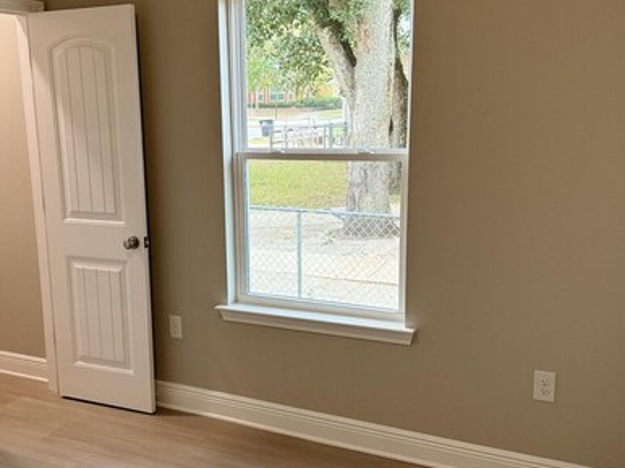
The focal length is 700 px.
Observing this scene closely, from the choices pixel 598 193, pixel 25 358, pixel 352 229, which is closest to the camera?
pixel 598 193

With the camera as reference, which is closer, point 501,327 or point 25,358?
point 501,327

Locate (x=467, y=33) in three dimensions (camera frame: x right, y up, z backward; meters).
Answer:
(0.55, 0.73, -2.62)

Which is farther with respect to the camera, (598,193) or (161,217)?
(161,217)

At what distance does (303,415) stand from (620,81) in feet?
6.09

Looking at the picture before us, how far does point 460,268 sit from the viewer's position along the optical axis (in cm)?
279

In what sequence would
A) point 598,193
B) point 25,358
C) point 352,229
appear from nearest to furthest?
1. point 598,193
2. point 352,229
3. point 25,358

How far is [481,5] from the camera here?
258 centimetres

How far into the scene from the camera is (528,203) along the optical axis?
264 centimetres

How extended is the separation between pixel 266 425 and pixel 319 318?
624 millimetres

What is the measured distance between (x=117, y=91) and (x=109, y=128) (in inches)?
7.1

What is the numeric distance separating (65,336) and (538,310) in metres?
2.32

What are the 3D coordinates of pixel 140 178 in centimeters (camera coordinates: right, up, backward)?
(-81, 26, -320)

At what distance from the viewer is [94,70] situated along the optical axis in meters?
3.19

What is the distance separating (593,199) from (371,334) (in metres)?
1.00

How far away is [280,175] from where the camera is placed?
3.11 m

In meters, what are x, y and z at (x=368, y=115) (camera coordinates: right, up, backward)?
(0.22, 0.48, -2.91)

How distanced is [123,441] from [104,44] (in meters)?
1.83

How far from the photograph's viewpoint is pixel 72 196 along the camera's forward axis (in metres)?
3.38

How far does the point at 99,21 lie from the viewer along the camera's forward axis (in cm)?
312

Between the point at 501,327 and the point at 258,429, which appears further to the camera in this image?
the point at 258,429

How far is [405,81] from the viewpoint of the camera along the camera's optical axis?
2827 mm

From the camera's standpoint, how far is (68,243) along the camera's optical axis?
11.3 ft
